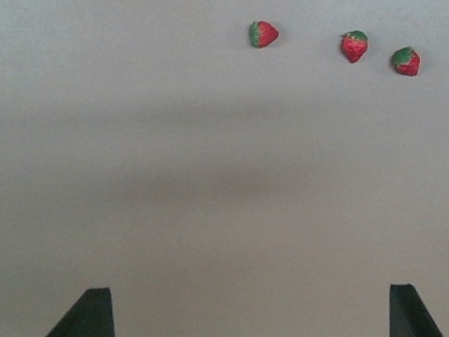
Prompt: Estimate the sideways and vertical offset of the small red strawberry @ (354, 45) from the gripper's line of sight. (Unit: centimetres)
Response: 10.1 right, 10.3 up

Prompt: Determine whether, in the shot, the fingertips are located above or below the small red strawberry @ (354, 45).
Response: below

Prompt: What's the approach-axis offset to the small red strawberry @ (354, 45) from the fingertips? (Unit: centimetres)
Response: 41.9

